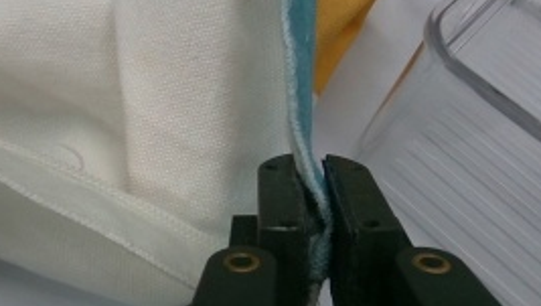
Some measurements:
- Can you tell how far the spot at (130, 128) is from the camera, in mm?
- 91 millimetres
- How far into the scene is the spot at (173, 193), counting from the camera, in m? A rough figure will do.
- 0.09 metres
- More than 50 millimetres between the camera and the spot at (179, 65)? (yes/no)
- yes
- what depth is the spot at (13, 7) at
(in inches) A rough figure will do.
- 4 inches
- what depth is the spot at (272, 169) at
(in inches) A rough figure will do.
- 4 inches
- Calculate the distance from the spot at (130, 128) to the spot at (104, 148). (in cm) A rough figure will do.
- 3 centimetres
